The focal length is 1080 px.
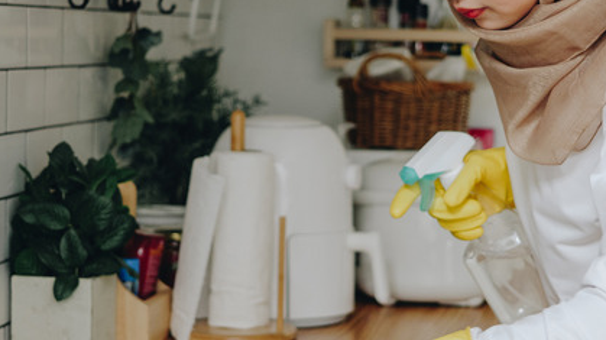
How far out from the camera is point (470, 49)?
154 cm

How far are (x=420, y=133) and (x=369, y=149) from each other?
10cm

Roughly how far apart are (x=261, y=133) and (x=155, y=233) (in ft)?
0.71

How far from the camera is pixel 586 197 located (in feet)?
3.33

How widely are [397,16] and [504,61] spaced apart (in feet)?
3.59

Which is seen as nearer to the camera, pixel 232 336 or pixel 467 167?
pixel 467 167

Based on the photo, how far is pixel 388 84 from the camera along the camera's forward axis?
1.95 meters

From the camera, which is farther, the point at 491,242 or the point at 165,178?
the point at 165,178

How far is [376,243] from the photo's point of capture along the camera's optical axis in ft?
5.53

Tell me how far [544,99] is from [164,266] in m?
0.79

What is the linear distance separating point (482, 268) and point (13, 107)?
2.14ft

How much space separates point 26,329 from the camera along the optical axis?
145 cm

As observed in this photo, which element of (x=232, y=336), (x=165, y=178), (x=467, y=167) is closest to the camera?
(x=467, y=167)

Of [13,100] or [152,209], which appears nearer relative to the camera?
[13,100]

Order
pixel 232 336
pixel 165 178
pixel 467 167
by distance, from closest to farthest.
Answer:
1. pixel 467 167
2. pixel 232 336
3. pixel 165 178

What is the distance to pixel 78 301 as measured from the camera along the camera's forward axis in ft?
4.70

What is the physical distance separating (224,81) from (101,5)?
56 centimetres

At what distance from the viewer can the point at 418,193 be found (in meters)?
1.24

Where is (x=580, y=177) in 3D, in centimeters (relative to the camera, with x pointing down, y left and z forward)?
(1, -26, 101)

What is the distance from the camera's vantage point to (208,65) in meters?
1.94

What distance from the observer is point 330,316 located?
165cm

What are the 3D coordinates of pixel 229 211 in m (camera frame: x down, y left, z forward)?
(0.06, 0.10, 1.54)

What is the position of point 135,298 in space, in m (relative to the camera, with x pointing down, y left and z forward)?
(0.18, 0.23, 1.51)
